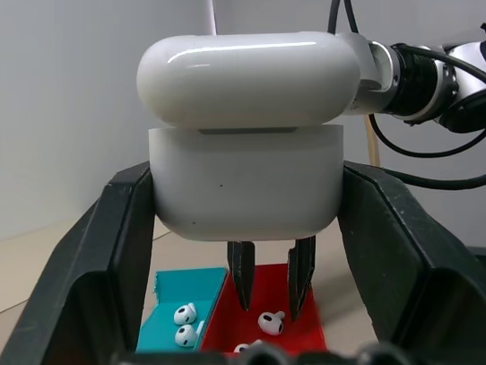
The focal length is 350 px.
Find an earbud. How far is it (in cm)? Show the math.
Location: (270, 323)
Edge pixels: (258, 323), (282, 323)
Size in pixels = 282 - 258 = 24 px
Physical size: about 1.7 cm
Distance from the camera = focal length * physical size / size in pixels = 350 * 1.7 / 24 = 24.8 cm
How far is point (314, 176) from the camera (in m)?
0.085
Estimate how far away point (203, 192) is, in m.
0.087
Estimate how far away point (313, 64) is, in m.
0.073
